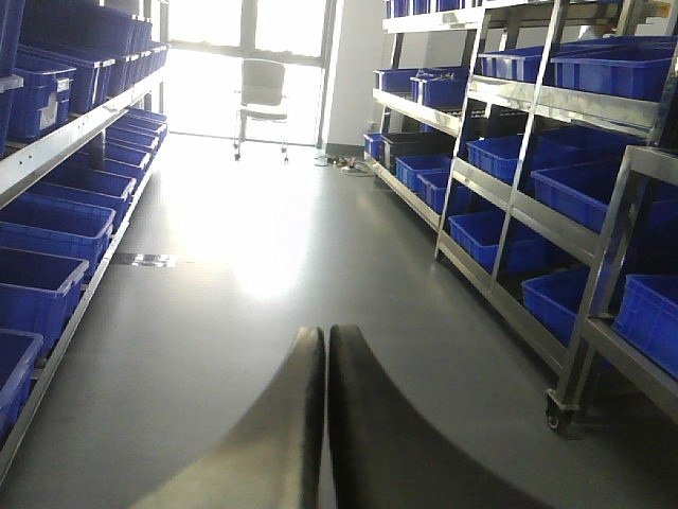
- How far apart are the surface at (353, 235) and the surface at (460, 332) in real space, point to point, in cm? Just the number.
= 112.9
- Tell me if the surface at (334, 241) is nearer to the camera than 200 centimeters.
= Nope.
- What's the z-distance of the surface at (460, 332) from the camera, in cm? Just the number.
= 210.2
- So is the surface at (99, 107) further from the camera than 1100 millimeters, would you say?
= Yep.
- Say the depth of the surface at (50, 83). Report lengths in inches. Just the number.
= 45.6
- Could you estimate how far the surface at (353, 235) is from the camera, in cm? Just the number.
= 309.5
